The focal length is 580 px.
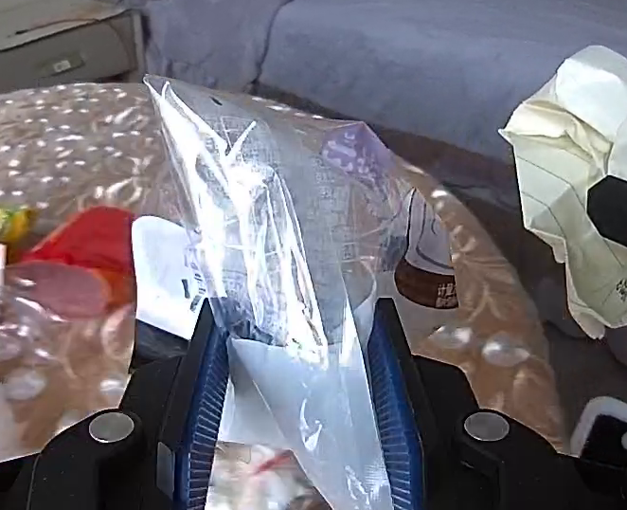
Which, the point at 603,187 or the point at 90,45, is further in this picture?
the point at 90,45

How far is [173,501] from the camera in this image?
0.226 ft

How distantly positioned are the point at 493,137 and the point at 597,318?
2.748 feet

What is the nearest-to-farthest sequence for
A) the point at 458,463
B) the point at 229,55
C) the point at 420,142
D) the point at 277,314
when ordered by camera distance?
the point at 458,463
the point at 277,314
the point at 420,142
the point at 229,55

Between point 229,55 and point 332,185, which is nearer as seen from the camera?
point 332,185

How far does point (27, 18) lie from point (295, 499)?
143.7cm

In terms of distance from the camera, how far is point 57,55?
123.6cm

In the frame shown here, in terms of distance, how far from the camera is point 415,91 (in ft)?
3.293

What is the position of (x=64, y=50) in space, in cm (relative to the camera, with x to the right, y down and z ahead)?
(-59.8, -47.7, 124.5)

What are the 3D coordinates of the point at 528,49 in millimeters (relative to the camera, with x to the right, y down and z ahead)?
(373, -342, 910)

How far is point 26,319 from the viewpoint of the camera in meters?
0.319

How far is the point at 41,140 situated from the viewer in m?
0.513

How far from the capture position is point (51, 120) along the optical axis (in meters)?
0.552

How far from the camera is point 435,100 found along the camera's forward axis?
98.4 centimetres

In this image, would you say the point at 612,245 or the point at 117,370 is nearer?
the point at 612,245

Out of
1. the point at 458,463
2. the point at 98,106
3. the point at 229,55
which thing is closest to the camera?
the point at 458,463

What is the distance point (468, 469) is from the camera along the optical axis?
7.4cm

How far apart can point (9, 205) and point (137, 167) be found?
0.114 meters

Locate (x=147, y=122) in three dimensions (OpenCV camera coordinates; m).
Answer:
(-0.163, -0.128, 0.546)

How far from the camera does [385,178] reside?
12.6 cm

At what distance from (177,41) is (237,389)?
4.436ft

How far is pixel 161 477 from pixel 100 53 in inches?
57.33

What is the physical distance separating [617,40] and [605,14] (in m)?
0.257
